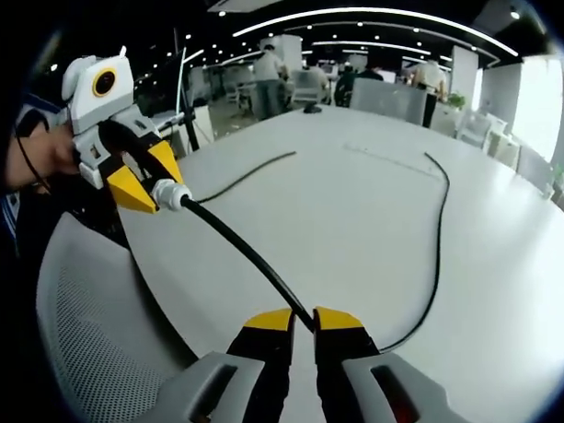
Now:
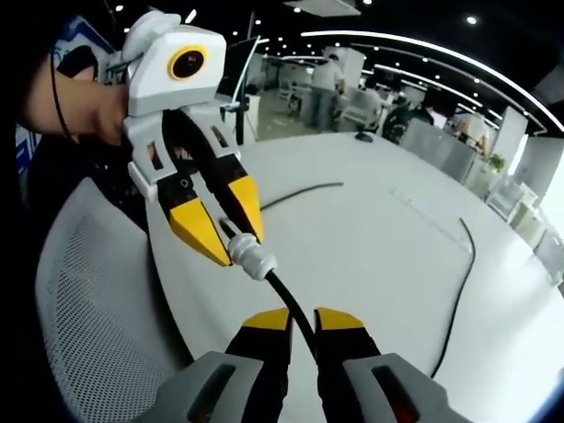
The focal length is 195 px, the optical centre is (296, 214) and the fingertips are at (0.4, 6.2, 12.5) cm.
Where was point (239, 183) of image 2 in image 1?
[156, 147]
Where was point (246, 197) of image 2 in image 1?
[162, 155]
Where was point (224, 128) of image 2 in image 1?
[143, 118]
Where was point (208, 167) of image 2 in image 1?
[133, 146]
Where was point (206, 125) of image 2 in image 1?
[129, 121]
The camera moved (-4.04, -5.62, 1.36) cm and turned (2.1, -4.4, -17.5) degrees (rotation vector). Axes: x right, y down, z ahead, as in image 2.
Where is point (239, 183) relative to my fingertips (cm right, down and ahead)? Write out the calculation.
Match in image 1: (156, 147)
Lens distortion: too large to triangulate
Depth by eye ≈ 13.2 cm
Right of the camera ≈ -4.0 cm
Down from the camera ≈ -2.2 cm
Offset = (right, down, depth) − fingertips = (-4.0, -2.2, 13.2) − (0.4, 6.2, 12.5) = (-4.4, -8.4, 0.7) cm
Would the fingertips close on that exact spot? no
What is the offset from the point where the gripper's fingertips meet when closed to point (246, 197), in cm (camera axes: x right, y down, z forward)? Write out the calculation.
Match in image 1: (162, 155)
Lens distortion: too large to triangulate
Depth by eye ≈ 13.1 cm
Right of the camera ≈ -3.5 cm
Down from the camera ≈ -1.2 cm
Offset = (right, down, depth) − fingertips = (-3.5, -1.2, 13.1) − (0.4, 6.2, 12.5) = (-3.9, -7.4, 0.6) cm
Would the fingertips close on that exact spot? no
